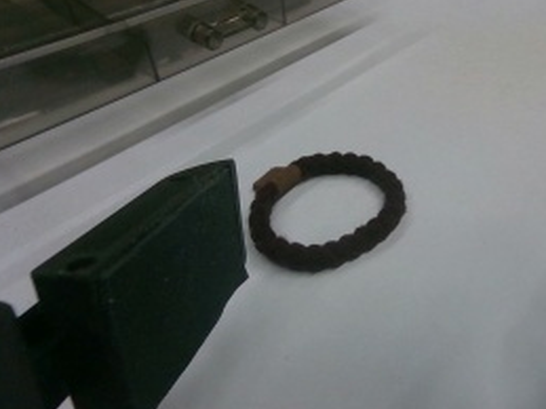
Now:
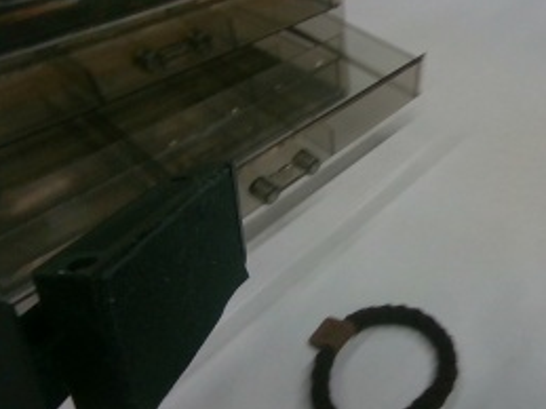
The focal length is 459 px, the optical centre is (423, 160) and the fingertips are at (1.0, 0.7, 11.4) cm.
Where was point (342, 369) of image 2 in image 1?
[286, 207]
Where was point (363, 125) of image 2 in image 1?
[317, 3]
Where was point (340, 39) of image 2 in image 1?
out of view
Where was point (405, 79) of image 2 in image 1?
out of view
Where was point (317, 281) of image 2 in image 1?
[265, 140]
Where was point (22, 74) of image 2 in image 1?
out of view
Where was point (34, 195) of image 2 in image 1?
out of view
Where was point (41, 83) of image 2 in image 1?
out of view
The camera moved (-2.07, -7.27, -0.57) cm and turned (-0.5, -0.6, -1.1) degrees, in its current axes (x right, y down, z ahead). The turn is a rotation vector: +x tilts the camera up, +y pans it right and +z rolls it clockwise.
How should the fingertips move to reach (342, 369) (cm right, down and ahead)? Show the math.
Same point in image 1: (286, 207)
Lens distortion: small
Corrected for the turn = (286, 207) rotated by (0.5, 0.6, 1.1) degrees = (290, 200)
Disparity in y = 200 − 369 = -169 px
Pixels from centre = 200 − 160 = 40 px
Depth = (focal length × move down − pixels from centre × move ahead) ÷ disparity = (459 × (-7.27) − 40 × (-0.57)) ÷ (-169) = (-3336.93 − (-22.8)) ÷ (-169) = -3314.13 ÷ (-169) = 19.6 cm
Right of the camera = (x − centre x) × depth ÷ focal length = (342 − 423) × 19.6 ÷ 459 = -3.5 cm
Down from the camera = (y − centre y) × depth ÷ focal length = (369 − 160) × 19.6 ÷ 459 = 8.9 cm
Offset = (right, down, depth) − fingertips = (-3.5, 8.9, 19.6) − (1.0, 0.7, 11.4) = (-4.5, 8.2, 8.2) cm
Would closing now pinch that exact spot? no
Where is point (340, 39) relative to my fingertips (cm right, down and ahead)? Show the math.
Same point in image 1: out of view, so can't triangulate
Estimated depth ≈ 30.7 cm
Right of the camera = (x − centre x) × depth ÷ focal length = (340 − 423) × 30.7 ÷ 459 = -5.6 cm
Down from the camera = (y − centre y) × depth ÷ focal length = (39 − 160) × 30.7 ÷ 459 = -8.1 cm
Offset = (right, down, depth) − fingertips = (-5.6, -8.1, 30.7) − (1.0, 0.7, 11.4) = (-6.6, -8.8, 19.3) cm
Would closing now pinch that exact spot? no
